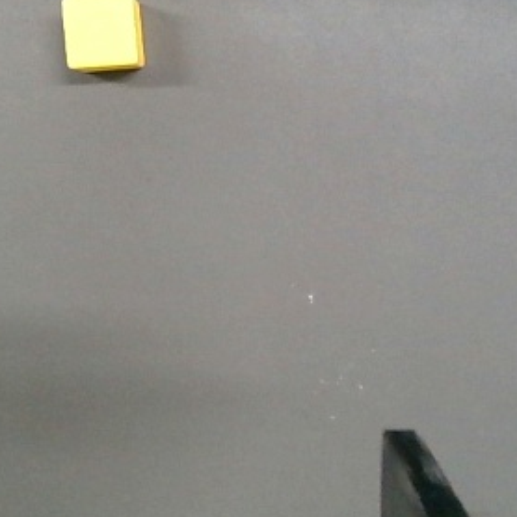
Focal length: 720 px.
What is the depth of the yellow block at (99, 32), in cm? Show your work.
Actual span ≈ 5.2 cm
Opposite edges: (66, 36), (140, 29)
Span in pixels = √((140 - 66)² + (36 - 29)²) = 74 px
Distance = focal length × actual span / span in pixels = 720 × 5.2 / 74 = 50.6 cm
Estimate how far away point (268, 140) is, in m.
0.560
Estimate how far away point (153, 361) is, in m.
0.583
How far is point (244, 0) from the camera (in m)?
0.548
